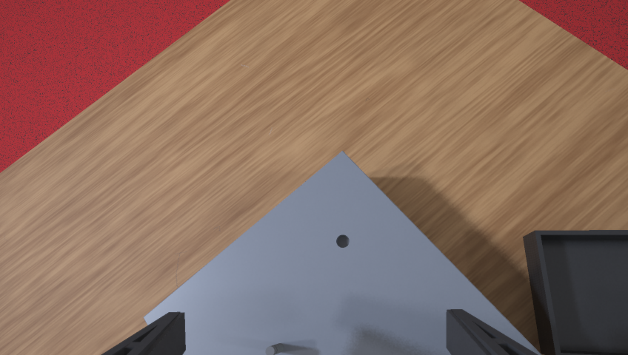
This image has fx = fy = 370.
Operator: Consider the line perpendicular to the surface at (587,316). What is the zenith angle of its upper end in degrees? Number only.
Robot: 0
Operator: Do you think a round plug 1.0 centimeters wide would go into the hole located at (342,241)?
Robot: No.
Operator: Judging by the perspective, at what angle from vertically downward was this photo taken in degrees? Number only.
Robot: 22
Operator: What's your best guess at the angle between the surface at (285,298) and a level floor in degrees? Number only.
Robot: 0
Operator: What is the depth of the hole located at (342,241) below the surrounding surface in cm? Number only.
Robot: 0.6
